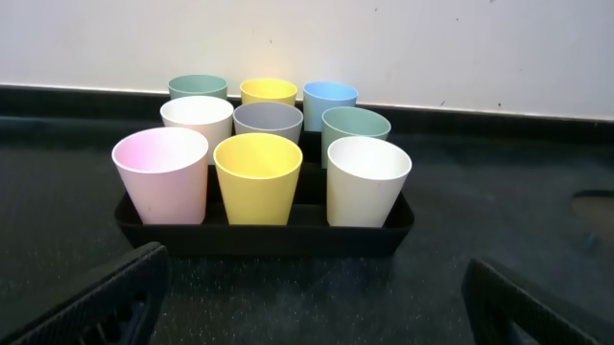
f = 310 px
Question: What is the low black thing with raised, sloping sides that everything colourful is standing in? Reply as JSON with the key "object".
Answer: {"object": "tray"}

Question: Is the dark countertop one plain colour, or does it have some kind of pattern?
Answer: It is dark with a pattern of tiny lighter speckles.

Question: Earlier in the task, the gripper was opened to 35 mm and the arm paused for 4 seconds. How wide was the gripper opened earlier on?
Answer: 35 mm

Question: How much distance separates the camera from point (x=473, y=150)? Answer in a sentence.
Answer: I'd say 53.0cm.

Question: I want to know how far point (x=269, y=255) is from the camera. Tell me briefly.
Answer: 29.9cm, roughly.

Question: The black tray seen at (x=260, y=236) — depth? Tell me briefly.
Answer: About 28.3cm.

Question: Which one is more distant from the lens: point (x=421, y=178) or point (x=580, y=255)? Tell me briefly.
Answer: Point (x=421, y=178), I'd say.

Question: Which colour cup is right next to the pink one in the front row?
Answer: the yellow one

